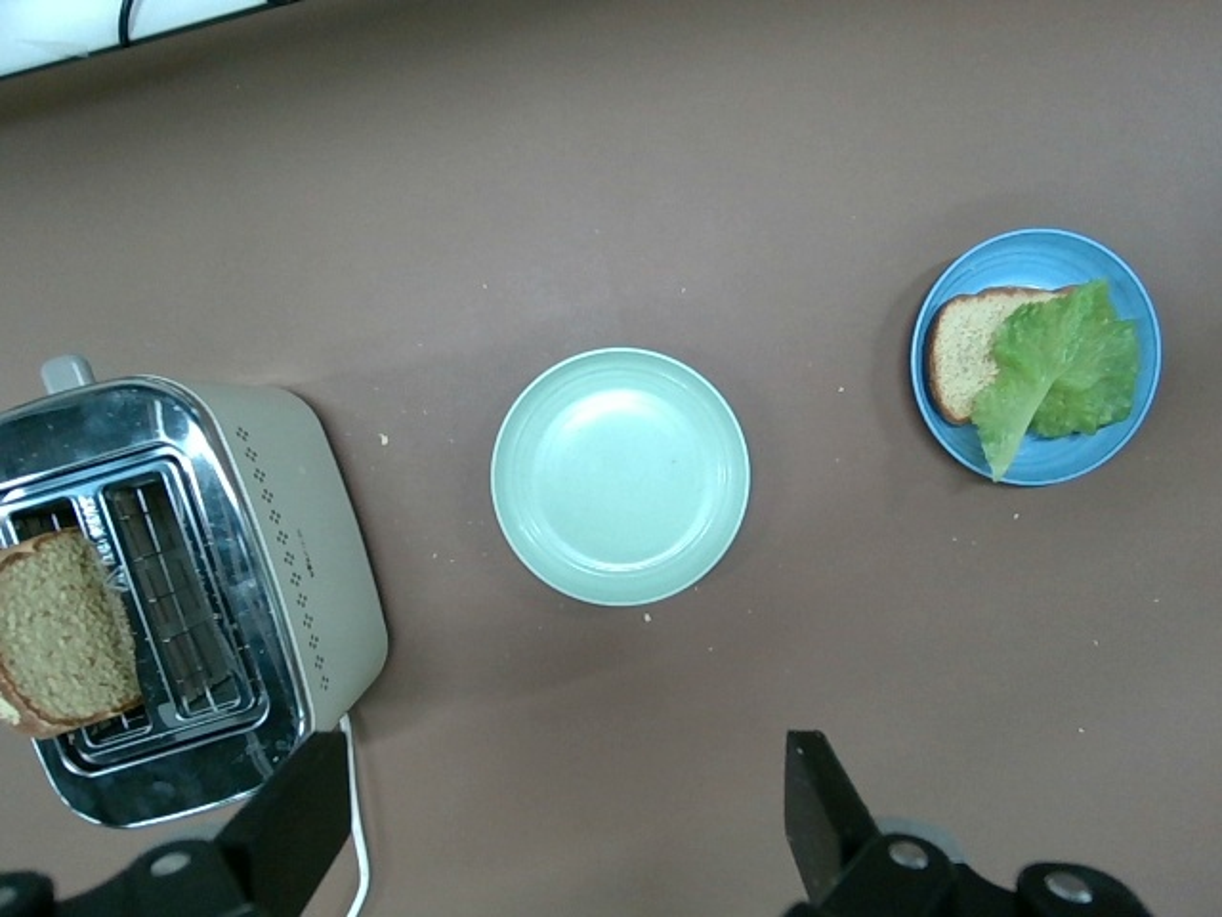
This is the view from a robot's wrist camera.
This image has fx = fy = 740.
width (the plate at (x=621, y=469)) (millimeters) ... 199
the plate at (x=621, y=469) distance from the slice at (x=65, y=631) (millimeters) ... 368
